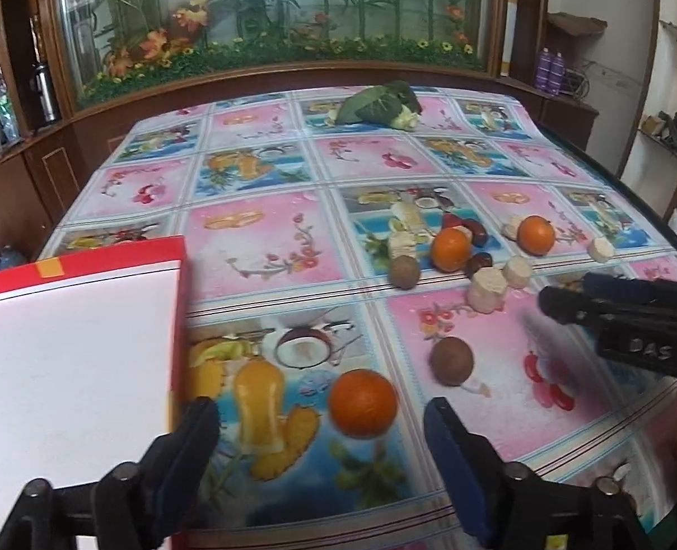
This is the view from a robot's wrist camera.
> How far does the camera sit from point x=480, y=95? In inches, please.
Around 23.3 inches.
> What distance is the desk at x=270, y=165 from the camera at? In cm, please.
Around 37.9 centimetres.
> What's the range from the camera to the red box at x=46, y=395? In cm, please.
Around 14.7 centimetres.
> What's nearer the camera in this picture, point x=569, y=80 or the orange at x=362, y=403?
The orange at x=362, y=403.
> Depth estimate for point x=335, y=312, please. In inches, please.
Around 8.6 inches.
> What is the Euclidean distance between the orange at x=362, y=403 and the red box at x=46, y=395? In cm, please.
Around 19.2 centimetres.
